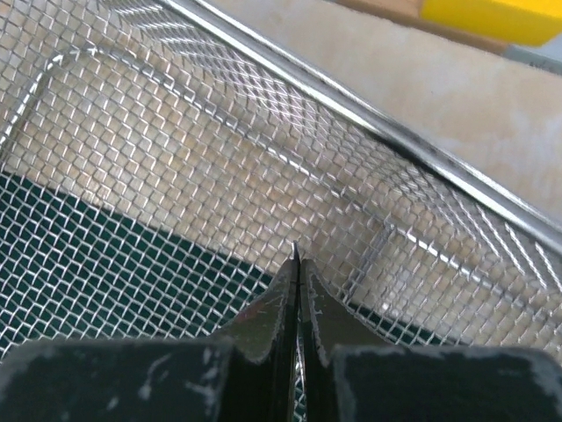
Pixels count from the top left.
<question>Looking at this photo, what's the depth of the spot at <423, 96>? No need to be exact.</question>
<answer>The spot at <423, 96> appears at a camera distance of 15 centimeters.</answer>
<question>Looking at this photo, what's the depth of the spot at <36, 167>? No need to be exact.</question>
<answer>The spot at <36, 167> appears at a camera distance of 17 centimeters.</answer>
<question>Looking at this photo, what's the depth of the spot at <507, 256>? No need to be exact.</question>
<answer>The spot at <507, 256> appears at a camera distance of 14 centimeters.</answer>
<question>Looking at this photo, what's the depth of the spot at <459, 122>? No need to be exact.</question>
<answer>The spot at <459, 122> appears at a camera distance of 15 centimeters.</answer>
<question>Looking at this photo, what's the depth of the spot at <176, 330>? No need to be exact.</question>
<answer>The spot at <176, 330> appears at a camera distance of 17 centimeters.</answer>
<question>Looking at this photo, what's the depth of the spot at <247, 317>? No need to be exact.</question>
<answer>The spot at <247, 317> appears at a camera distance of 9 centimeters.</answer>
